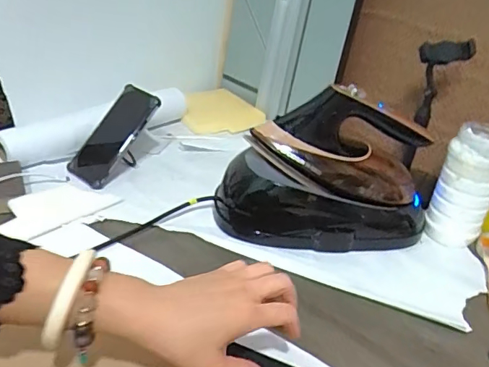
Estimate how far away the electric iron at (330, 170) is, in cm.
63.7
